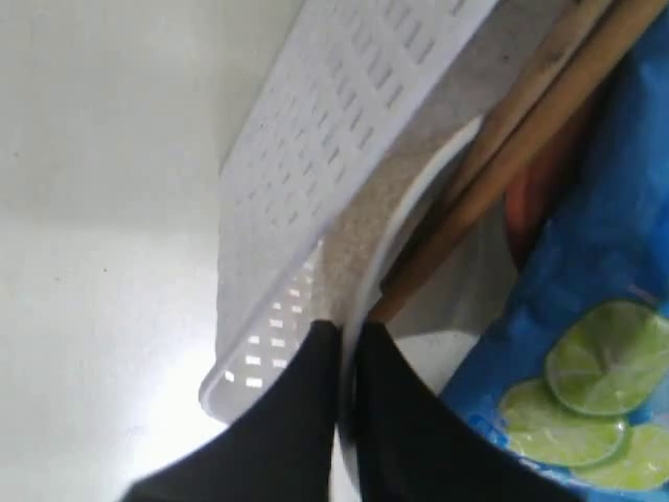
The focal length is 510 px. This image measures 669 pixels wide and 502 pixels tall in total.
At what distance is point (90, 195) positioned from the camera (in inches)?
7.32

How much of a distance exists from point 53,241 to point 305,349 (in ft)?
0.458

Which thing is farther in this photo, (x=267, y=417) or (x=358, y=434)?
(x=358, y=434)

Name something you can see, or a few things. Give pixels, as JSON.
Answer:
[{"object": "bowl", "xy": [465, 283]}]

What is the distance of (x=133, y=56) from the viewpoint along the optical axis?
0.514 feet

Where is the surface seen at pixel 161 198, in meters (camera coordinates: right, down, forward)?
(-0.065, -0.012, 0.195)

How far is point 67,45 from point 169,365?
171mm

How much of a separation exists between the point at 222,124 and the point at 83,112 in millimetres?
43

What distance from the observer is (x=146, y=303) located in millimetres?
232

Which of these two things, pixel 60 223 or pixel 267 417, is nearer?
pixel 267 417

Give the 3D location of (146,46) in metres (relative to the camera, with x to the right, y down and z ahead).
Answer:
(-0.056, -0.055, 0.156)

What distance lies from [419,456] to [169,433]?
290 mm

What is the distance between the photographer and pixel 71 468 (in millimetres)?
314

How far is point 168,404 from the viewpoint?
0.293 m

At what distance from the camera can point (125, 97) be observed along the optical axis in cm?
16.5

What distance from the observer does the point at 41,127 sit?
16.4cm

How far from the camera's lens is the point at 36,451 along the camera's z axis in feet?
0.957

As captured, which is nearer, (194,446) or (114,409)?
(114,409)
